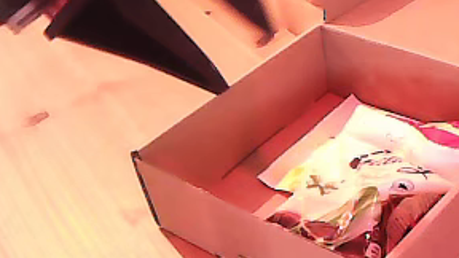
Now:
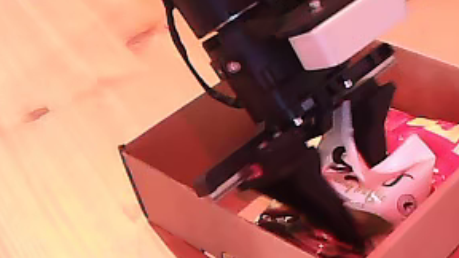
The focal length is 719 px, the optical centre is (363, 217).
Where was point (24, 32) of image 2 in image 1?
[24, 37]
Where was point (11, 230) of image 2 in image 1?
[11, 234]
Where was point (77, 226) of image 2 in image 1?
[77, 231]
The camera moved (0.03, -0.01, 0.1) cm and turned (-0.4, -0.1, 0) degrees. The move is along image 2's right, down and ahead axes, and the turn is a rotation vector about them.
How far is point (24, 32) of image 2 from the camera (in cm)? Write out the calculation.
In image 1: (24, 37)
Lens distortion: small
Without the rotation = (24, 37) rotated by (0.4, 0.1, 0) degrees = (25, 32)
Shift in x = 25 − 24 = 1 px, too small to triangulate
Depth by eye ≈ 72.2 cm
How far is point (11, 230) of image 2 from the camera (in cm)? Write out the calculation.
In image 1: (11, 234)
Lens distortion: small
Without the rotation = (11, 234) rotated by (0.4, 0.1, 0) degrees = (13, 229)
Shift in x = 13 − 11 = 2 px, too small to triangulate
Depth by eye ≈ 51.4 cm
